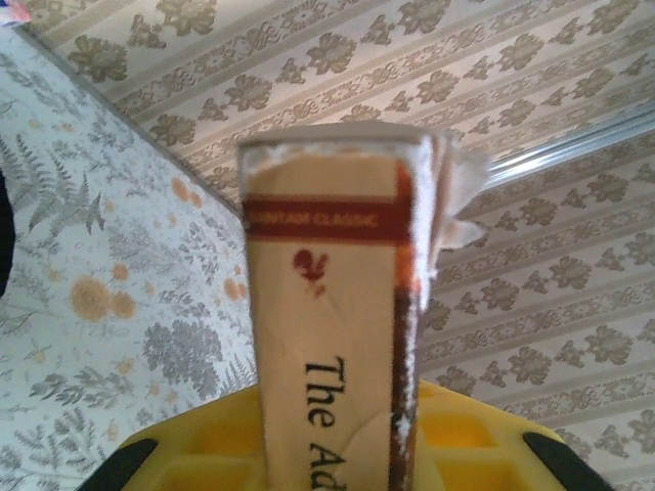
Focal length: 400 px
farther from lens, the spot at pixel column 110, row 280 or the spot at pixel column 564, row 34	the spot at pixel column 564, row 34
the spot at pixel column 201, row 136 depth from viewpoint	647 millimeters
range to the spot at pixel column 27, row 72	417 millimeters
